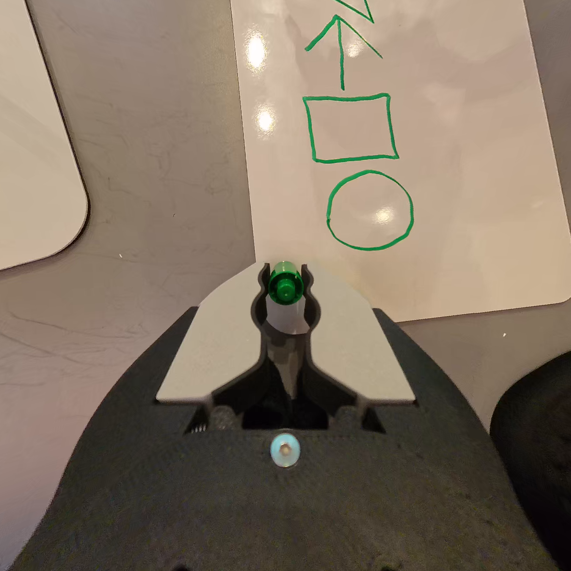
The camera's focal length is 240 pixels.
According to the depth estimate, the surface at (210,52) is 15.6 cm from the camera.
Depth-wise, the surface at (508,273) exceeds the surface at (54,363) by 3.7 cm.
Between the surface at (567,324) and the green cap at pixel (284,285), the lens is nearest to the green cap at pixel (284,285).
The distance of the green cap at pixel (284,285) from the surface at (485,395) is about 15.6 cm.
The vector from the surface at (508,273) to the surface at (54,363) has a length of 28.7 cm.
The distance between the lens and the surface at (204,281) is 14.3 cm.
